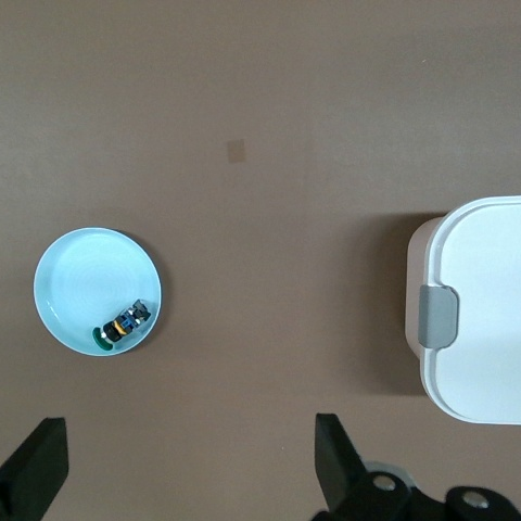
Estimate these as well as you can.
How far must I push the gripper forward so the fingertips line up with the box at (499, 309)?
10.1 in along the approach axis.

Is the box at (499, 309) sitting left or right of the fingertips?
I'd say right.

